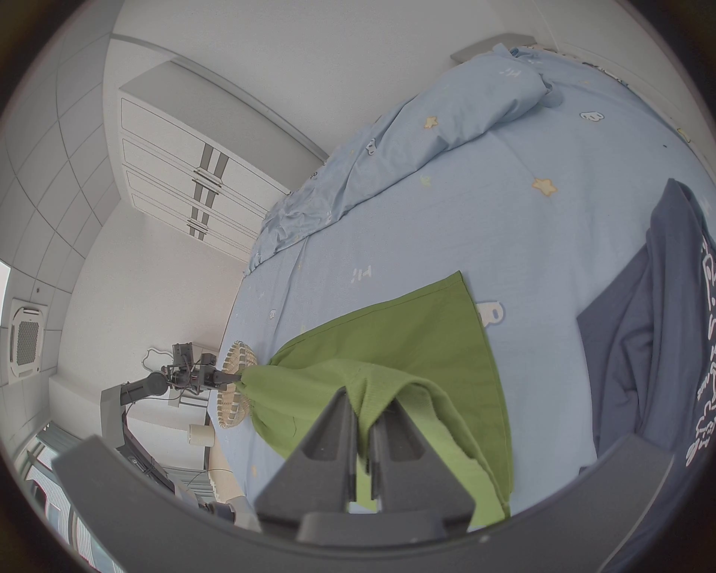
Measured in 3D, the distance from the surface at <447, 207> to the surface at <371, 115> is 1290 mm.
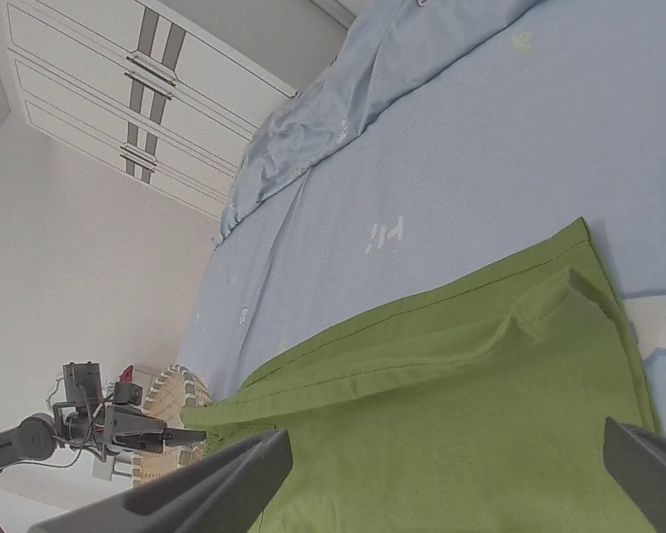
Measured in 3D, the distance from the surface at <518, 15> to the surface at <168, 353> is 3599 mm.
